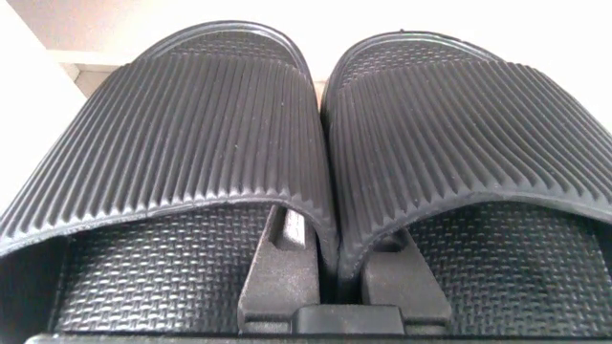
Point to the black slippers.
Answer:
(229,124)

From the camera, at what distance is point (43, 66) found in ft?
0.517

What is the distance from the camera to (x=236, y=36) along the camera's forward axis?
158mm

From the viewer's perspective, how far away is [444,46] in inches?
6.08

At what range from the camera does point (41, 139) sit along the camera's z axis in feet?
0.685
